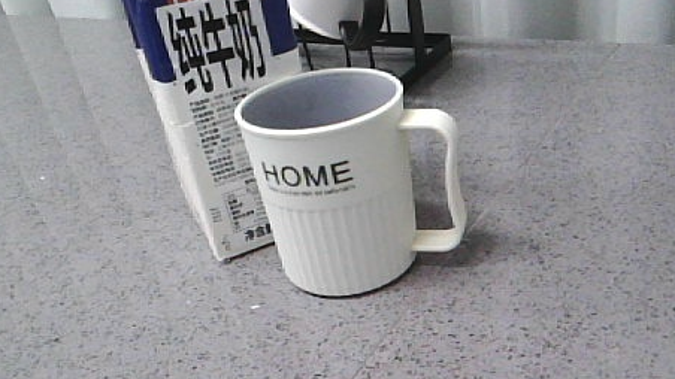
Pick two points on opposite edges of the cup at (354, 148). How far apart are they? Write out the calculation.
Physical span ≈ 11.4 cm
Opposite edges: (329, 69), (395, 278)
Span in pixels = √((395 − 329)² + (278 − 69)²) = 219 px
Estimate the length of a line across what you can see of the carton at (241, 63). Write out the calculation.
Physical span ≈ 7.7 cm
Opposite edges: (150, 91), (296, 47)
Span in pixels = √((296 − 150)² + (91 − 47)²) = 152 px
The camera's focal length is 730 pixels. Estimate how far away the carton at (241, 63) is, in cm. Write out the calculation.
Depth = focal length × physical span ÷ span in pixels = 730 × 7.7 ÷ 152 = 37.0 cm
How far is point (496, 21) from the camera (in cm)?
70.8
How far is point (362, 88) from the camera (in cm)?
37.8
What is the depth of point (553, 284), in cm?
36.4
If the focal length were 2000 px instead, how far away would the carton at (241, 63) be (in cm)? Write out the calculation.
Depth = focal length × physical span ÷ span in pixels = 2000 × 7.7 ÷ 152 = 101.3 cm
